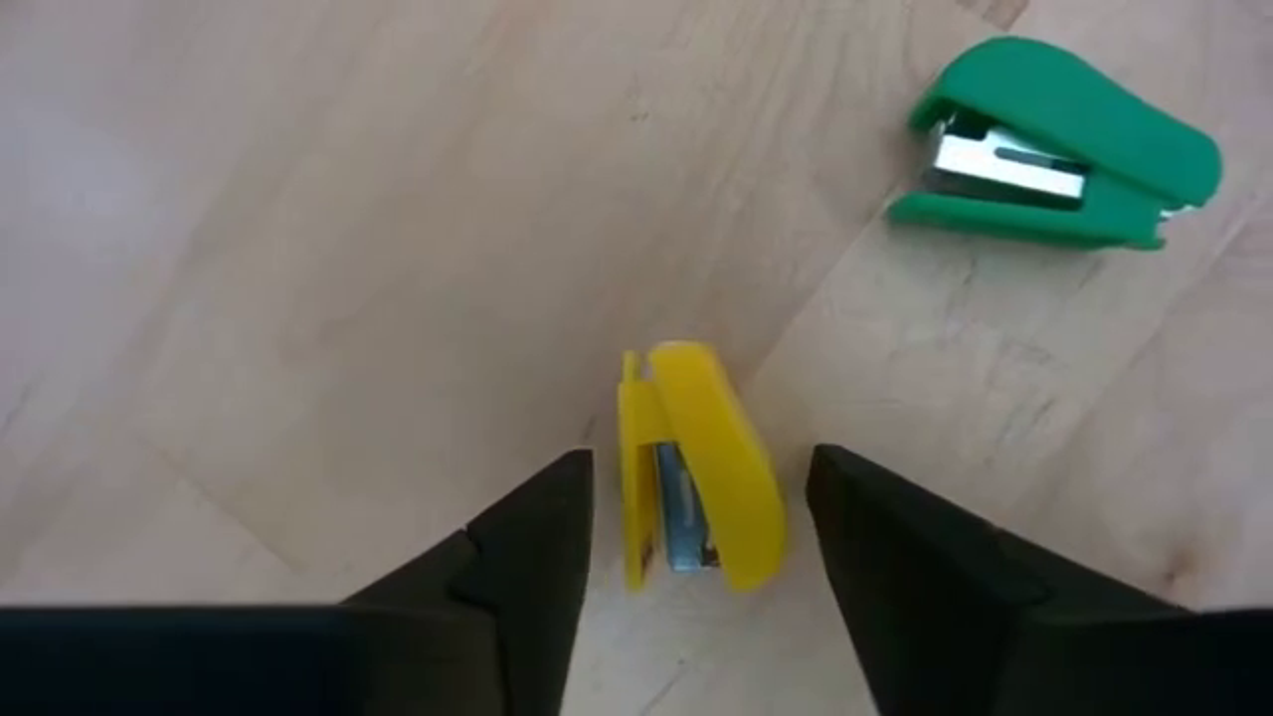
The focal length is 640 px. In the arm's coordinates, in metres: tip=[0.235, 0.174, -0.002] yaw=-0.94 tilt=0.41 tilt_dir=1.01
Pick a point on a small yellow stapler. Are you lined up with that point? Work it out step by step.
Small yellow stapler: at (697, 500)
Spot straight below the gripper: (701, 471)
Error right in the image: about 0.000 m
Error up in the image: about -0.003 m
Image right, in the arm's axes = (cos(yaw), sin(yaw)) = (cos(-0.94), sin(-0.94)) = (0.590, -0.808)
Image up, in the arm's axes = (-sin(yaw), cos(yaw)) = (0.808, 0.590)
Move = error right * image right + error up * image up = 0.000 * (0.590, -0.808) + (-0.003) * (0.808, 0.590) = (-0.002, -0.002) m
New position = tip + move = (0.235, 0.174) + (-0.002, -0.002) = (0.233, 0.172) m
Distance to move = sqrt((-0.002)^2 + (-0.002)^2) = 0.003 m
Lined up (within 0.02 m)? 0.003 < 0.02, so yes
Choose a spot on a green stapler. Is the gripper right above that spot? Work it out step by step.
Green stapler: at (1055, 156)
Spot straight below the gripper: (701, 471)
Error right in the image: about 0.051 m
Error up in the image: about 0.048 m
Image right, in the arm's axes = (cos(yaw), sin(yaw)) = (cos(-0.94), sin(-0.94)) = (0.590, -0.808)
Image up, in the arm's axes = (-sin(yaw), cos(yaw)) = (0.808, 0.590)
Move = error right * image right + error up * image up = 0.051 * (0.590, -0.808) + 0.048 * (0.808, 0.590) = (0.069, -0.013) m
New position = tip + move = (0.235, 0.174) + (0.069, -0.013) = (0.304, 0.161) m
Distance to move = sqrt(0.069^2 + (-0.013)^2) = 0.070 m
Lined up (within 0.02 m)? 0.070 >= 0.02, so no
